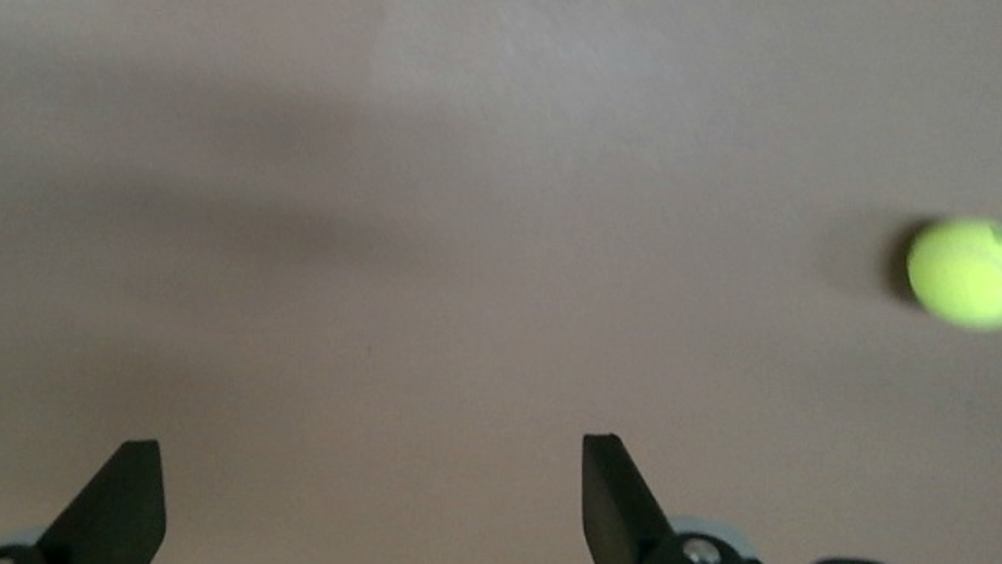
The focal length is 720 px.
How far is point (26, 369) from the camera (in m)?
0.513
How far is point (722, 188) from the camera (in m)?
0.484
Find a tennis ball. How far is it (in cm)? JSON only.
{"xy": [958, 257], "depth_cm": 44.1}
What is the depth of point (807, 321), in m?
0.498
